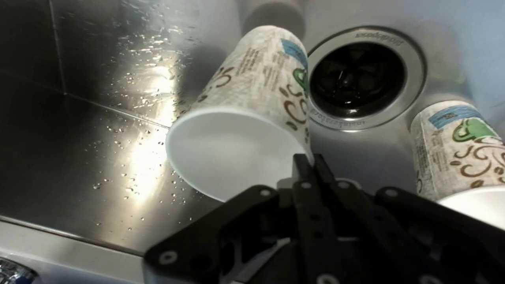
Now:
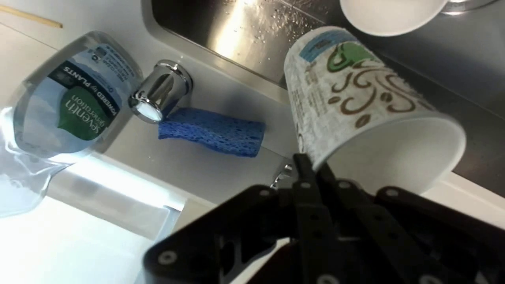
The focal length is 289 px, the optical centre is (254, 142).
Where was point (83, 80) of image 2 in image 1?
out of view
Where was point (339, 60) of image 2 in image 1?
moved
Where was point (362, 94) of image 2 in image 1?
moved
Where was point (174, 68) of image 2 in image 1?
out of view
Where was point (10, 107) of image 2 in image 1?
out of view
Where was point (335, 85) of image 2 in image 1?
moved
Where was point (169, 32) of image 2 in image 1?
out of view
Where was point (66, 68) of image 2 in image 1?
out of view
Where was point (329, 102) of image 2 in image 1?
moved
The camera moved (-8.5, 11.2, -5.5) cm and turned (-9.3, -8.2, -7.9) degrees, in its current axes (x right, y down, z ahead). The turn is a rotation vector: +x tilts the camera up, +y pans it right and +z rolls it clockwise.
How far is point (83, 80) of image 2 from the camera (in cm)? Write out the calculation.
Same point in image 1: out of view, so can't triangulate
Depth by eye ≈ 28.8 cm
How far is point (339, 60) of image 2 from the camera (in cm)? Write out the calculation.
Same point in image 1: it moved, so can't triangulate
Depth by eye ≈ 16.6 cm
